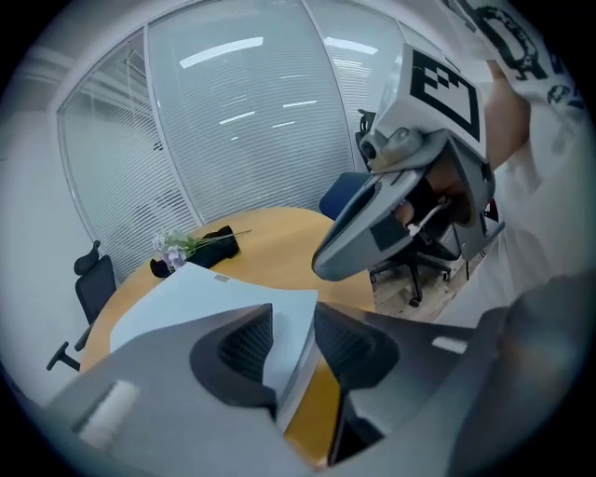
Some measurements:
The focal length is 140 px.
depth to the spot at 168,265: 32.9 cm.
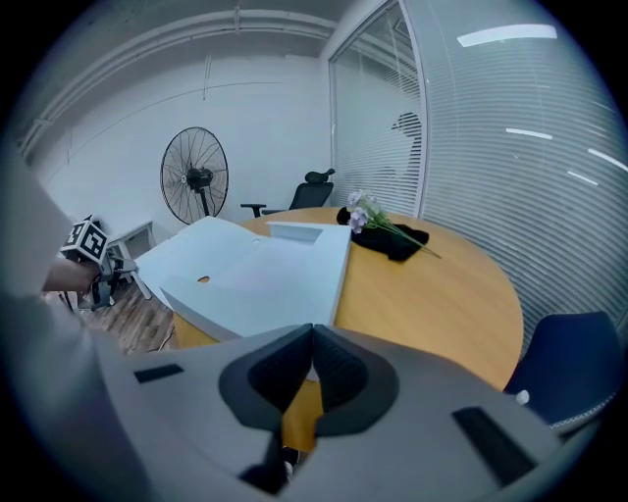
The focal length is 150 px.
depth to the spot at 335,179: 154.5 cm.
